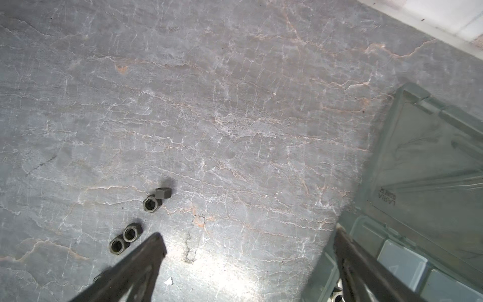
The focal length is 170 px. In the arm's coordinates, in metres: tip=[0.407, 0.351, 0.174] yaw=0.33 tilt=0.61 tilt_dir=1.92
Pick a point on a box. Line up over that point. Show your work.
Box: at (423, 161)
Where the gripper would land: (249, 201)
Error right in the image ≈ 0.259 m
Error up in the image ≈ 0.056 m
Image right, in the arm's axes = (cos(yaw), sin(yaw)) = (cos(0.33), sin(0.33)) = (0.946, 0.324)
Image up, in the arm's axes = (-sin(yaw), cos(yaw)) = (-0.324, 0.946)
Move = error right × image right + error up × image up = 0.259 × (0.946, 0.324) + 0.056 × (-0.324, 0.946) = (0.227, 0.137) m
Goal = tip + move = (0.407, 0.351) + (0.227, 0.137) = (0.634, 0.488) m
Length of the move = √(0.227² + 0.137²) = 0.265 m
Lined up to begin with (within 0.02 m)? 0.265 ≥ 0.02, so no
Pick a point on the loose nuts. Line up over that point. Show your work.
Loose nuts: at (151, 203)
Where the gripper would land: (249, 201)
Error right in the image ≈ -0.145 m
Error up in the image ≈ -0.004 m
Image right, in the arm's axes = (cos(yaw), sin(yaw)) = (cos(0.33), sin(0.33)) = (0.946, 0.324)
Image up, in the arm's axes = (-sin(yaw), cos(yaw)) = (-0.324, 0.946)
Move = error right × image right + error up × image up = -0.145 × (0.946, 0.324) + (-0.004) × (-0.324, 0.946) = (-0.136, -0.051) m
Goal = tip + move = (0.407, 0.351) + (-0.136, -0.051) = (0.271, 0.300) m
Length of the move = √((-0.136)² + (-0.051)²) = 0.145 m
Lined up to begin with (within 0.02 m)? 0.145 ≥ 0.02, so no
